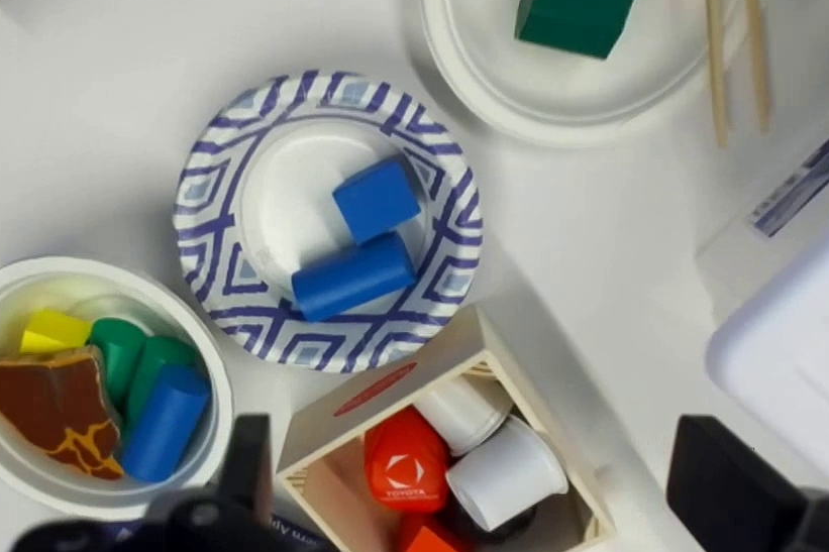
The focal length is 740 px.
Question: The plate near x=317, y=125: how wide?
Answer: I'd put it at 15.0 cm.

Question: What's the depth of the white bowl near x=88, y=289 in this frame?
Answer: It's 39.8 cm away.

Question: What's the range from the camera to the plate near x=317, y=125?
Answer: Approximately 37.1 cm.

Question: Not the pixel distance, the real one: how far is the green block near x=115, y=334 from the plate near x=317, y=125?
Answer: Around 15.6 cm.

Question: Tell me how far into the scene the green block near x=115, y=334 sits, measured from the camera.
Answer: 40.7 cm or so.

